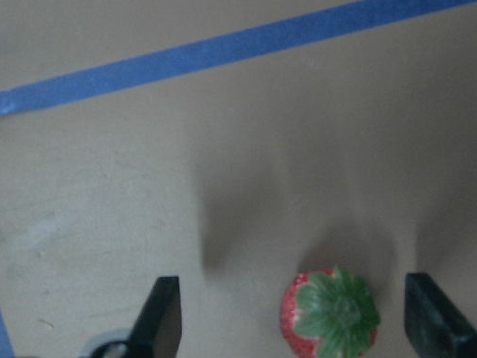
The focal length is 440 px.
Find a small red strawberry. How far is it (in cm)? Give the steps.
Pixel: (328, 315)
Endpoints: (280, 312), (377, 312)
Span in the image = 377 - 280 = 97 px
True span ≈ 3.2 cm
Distance from the camera = focal length * true span / span in the image = 440 * 3.2 / 97 = 14.5 cm
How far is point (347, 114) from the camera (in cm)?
15.4
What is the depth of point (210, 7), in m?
0.152
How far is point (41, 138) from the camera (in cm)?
16.0
